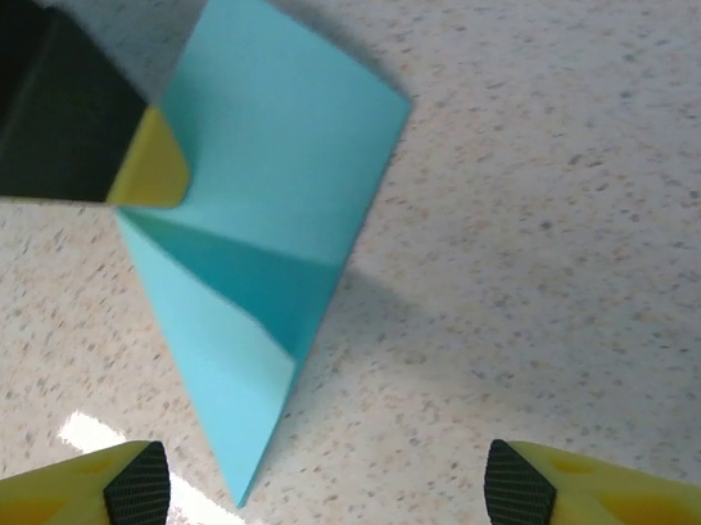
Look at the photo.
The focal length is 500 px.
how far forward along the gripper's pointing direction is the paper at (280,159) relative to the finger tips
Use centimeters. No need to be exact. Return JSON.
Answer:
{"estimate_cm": 14}
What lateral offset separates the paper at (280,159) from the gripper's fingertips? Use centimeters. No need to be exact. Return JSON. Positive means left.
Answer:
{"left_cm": 2}
